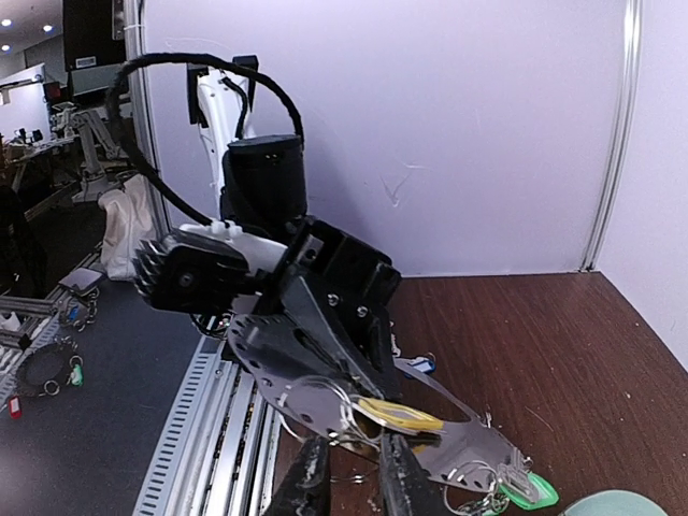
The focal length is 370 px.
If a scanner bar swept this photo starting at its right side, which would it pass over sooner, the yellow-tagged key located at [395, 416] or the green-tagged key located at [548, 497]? the green-tagged key
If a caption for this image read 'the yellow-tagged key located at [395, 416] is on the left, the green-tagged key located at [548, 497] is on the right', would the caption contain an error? no
